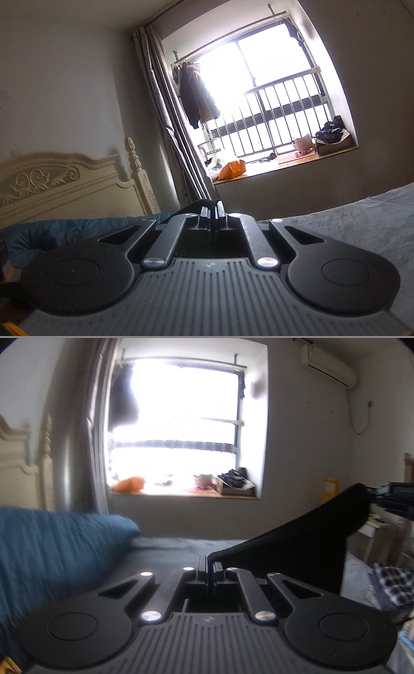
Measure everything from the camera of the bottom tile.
Estimate the camera's range to the blue quilt at (52, 545). Round it. Approx. 0.5 m.
I'd like the distance from the camera to point (271, 515). Round it. Approx. 1.9 m.
between point (97, 600) and point (143, 510) which is further from camera Point (143, 510).
how far point (161, 405) from point (271, 515)
Round it. Approx. 1.7 m.
Let me know the depth of point (161, 405). Round it. Approx. 1.9 m.
For this photo, is point (266, 495) or point (160, 646) closer to the camera? Point (160, 646).
